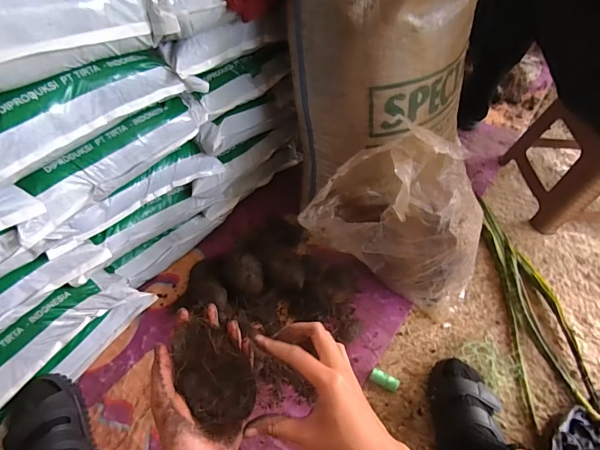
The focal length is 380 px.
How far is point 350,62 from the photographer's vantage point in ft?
1.972

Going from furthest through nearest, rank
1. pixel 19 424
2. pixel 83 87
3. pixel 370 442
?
pixel 19 424
pixel 83 87
pixel 370 442

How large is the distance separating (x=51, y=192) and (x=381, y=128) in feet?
1.705

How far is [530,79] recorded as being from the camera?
4.237 feet

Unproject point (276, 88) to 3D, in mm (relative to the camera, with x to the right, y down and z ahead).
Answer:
(-52, -296, 833)

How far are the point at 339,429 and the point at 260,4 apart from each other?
0.604 meters

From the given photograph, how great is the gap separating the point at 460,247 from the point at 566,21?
0.519 meters

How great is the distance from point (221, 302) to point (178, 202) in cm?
21.3

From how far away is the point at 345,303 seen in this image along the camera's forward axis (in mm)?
784

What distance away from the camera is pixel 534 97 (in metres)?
1.221

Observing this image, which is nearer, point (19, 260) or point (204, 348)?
point (204, 348)

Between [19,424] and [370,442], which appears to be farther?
[19,424]

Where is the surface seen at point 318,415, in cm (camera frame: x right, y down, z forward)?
(1.5, 16.0, 32.2)

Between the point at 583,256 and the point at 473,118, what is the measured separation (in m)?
0.455

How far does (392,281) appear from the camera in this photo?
2.437 feet

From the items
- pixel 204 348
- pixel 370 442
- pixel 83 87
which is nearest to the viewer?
pixel 370 442

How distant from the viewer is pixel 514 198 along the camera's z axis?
0.965 meters

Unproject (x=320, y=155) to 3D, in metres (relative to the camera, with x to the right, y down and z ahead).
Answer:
(0.041, -0.135, 0.754)

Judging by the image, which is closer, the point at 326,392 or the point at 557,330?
the point at 326,392

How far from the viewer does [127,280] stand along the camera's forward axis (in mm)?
732

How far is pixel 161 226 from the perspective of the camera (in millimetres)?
751

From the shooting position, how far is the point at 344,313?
777mm

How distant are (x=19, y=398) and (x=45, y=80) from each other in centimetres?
47.3
